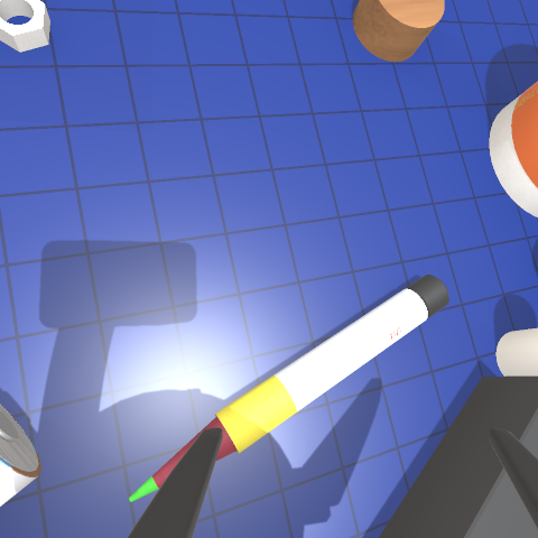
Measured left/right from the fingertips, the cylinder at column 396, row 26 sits 2.3 cm to the right.
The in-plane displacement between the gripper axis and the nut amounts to 10.4 cm to the left and 9.9 cm up.
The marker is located 4.2 cm from the end effector's fingertips.
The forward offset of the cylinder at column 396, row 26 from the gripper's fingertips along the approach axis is 11.2 cm.
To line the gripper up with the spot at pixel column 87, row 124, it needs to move 8.7 cm to the left.
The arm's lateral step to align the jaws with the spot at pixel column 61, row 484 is 8.3 cm to the left.
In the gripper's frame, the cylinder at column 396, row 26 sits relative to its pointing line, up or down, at 11.0 cm up.
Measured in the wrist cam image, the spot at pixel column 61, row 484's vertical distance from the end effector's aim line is 2.8 cm down.
